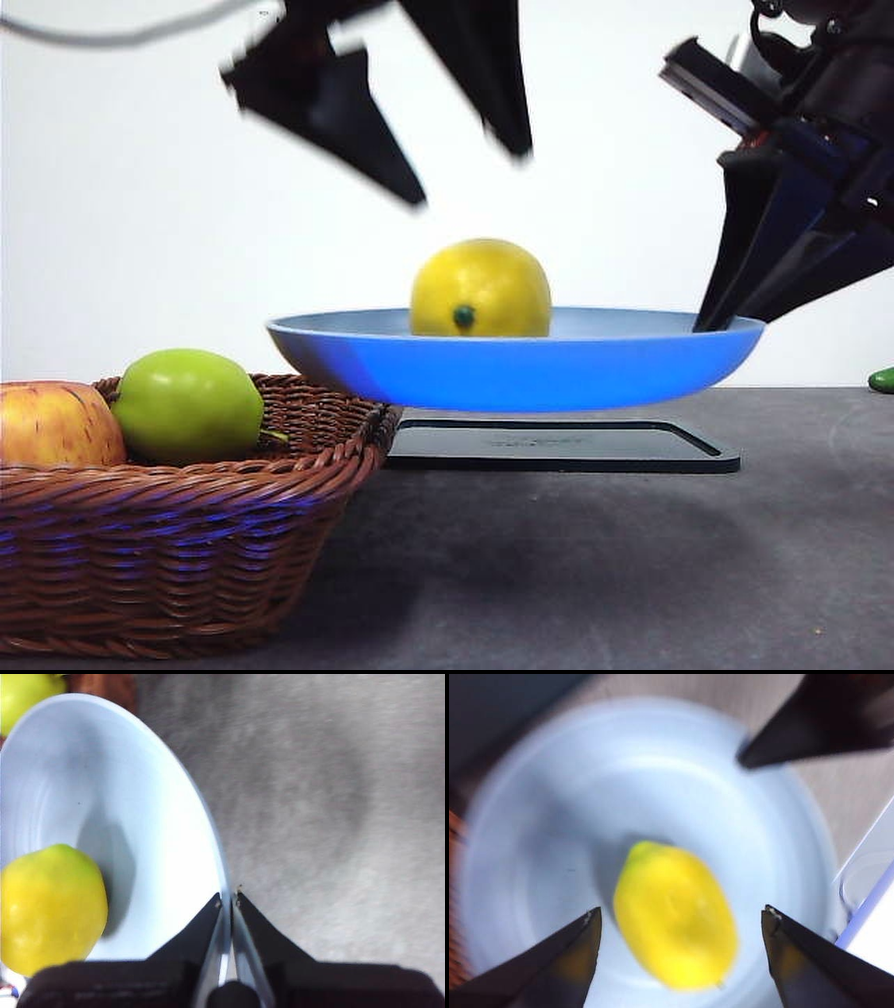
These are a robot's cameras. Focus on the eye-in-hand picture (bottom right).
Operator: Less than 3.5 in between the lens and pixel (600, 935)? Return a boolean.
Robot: false
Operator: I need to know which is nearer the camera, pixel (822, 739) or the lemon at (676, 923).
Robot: pixel (822, 739)
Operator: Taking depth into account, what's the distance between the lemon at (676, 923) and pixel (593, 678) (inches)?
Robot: 9.3 in
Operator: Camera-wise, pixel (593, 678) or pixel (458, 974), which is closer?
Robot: pixel (458, 974)
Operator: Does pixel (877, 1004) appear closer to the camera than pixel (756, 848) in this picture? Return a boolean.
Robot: true
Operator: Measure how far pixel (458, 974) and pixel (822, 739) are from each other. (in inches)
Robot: 10.6 in
